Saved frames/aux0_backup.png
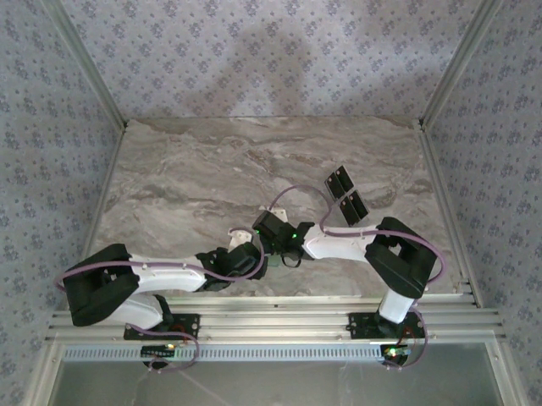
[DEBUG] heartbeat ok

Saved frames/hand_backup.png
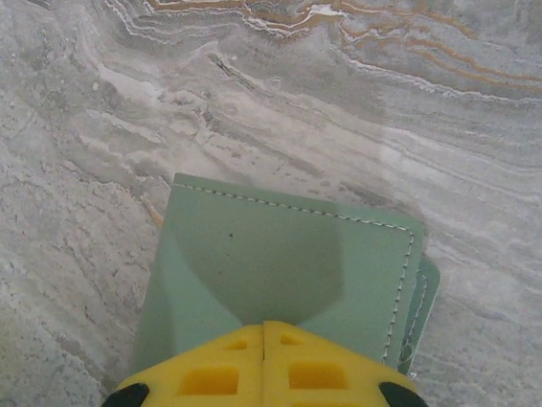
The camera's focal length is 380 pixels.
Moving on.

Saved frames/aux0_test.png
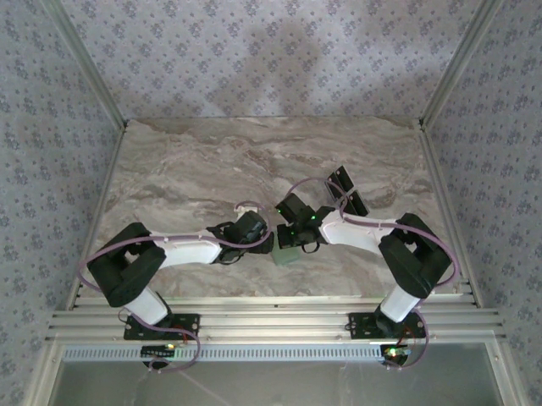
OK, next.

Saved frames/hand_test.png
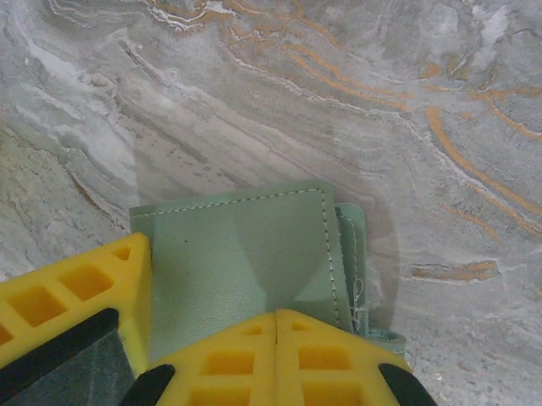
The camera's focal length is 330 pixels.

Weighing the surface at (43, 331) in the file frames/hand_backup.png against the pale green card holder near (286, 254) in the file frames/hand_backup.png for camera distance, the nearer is the pale green card holder near (286, 254) in the file frames/hand_backup.png.
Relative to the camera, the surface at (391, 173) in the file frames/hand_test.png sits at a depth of 10 cm.
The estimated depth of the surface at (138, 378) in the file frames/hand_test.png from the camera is 6 cm.
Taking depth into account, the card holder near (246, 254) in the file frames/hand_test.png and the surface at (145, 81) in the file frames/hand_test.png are 7 cm apart.
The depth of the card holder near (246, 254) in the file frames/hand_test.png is 10 cm.
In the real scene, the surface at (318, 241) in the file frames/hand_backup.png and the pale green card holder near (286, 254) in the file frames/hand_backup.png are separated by 1 cm, point to point.
